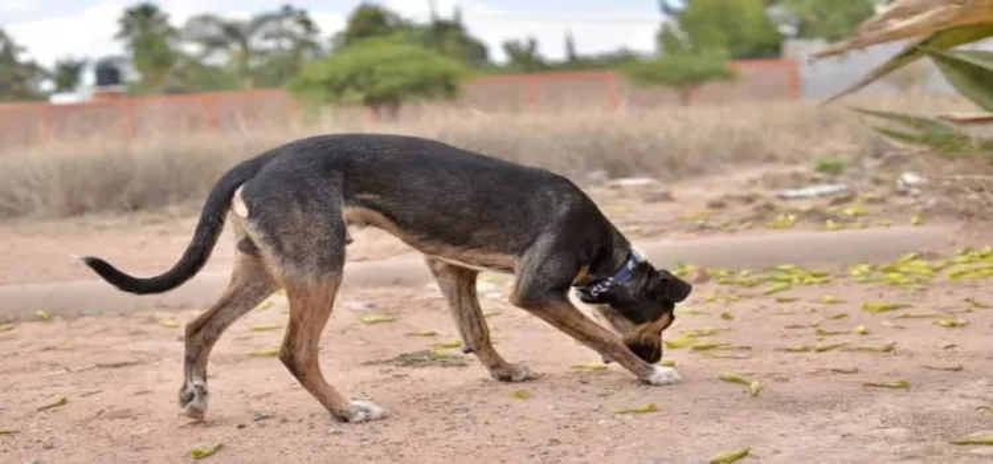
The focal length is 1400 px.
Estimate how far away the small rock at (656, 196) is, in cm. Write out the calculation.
Endpoints: (641, 197), (673, 195)
True span ≈ 27.8 cm
Apparent span = √((673 − 641)² + (197 − 195)²) = 32 px
Distance from the camera = focal length × true span ÷ apparent span = 1400 × 27.8 ÷ 32 = 1216.2 cm
